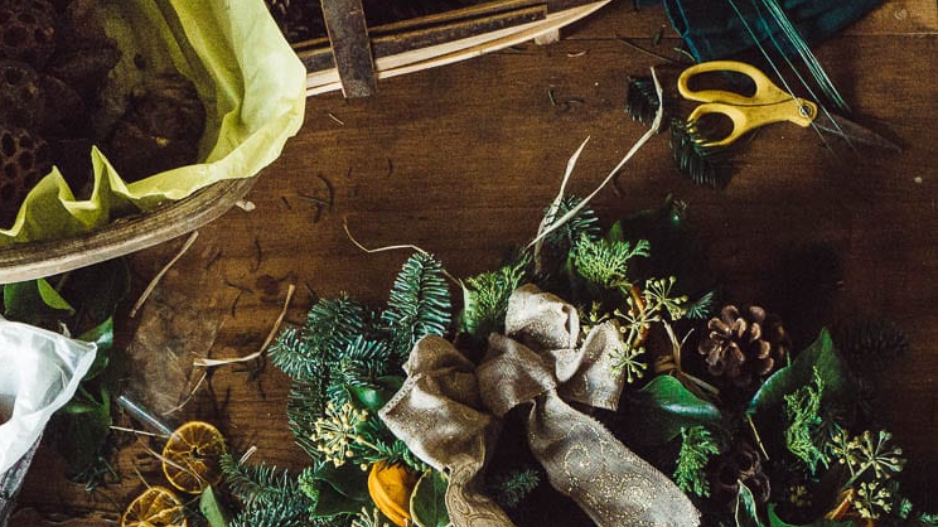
I'm curious how long the yellow-handled scissors is. Use inches. Just the number. 7.2
